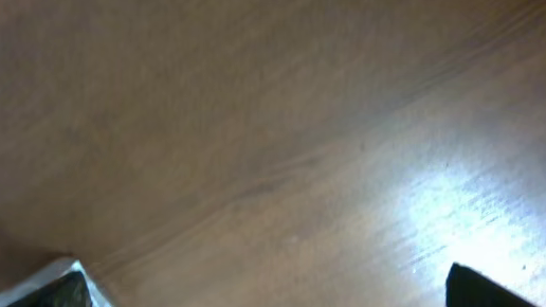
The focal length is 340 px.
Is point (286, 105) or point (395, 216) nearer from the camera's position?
point (286, 105)

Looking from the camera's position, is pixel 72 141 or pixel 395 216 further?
pixel 395 216

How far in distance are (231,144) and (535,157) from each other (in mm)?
305

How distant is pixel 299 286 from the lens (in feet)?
1.214

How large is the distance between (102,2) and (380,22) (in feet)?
0.844

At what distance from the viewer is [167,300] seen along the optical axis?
0.367m

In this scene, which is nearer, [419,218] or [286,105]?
[286,105]

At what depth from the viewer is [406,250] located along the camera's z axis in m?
0.368

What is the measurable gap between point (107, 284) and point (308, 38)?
0.330m

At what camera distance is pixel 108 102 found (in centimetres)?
32.6

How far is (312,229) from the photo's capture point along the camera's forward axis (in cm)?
35.9

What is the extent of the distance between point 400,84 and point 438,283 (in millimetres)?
219

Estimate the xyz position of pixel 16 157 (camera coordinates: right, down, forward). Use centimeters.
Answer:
(-26.0, 0.4, 33.1)

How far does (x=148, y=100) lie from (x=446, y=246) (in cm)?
34.1

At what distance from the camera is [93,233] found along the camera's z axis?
348 mm

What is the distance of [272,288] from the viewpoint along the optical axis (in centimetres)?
36.9

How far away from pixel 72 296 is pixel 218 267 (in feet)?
0.958

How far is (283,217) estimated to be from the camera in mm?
355

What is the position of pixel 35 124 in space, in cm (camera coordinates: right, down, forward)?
(-23.5, -2.9, 32.6)

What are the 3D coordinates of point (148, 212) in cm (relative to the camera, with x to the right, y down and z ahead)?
(-12.9, 6.1, 34.7)

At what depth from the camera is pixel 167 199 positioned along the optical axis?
34.5 cm
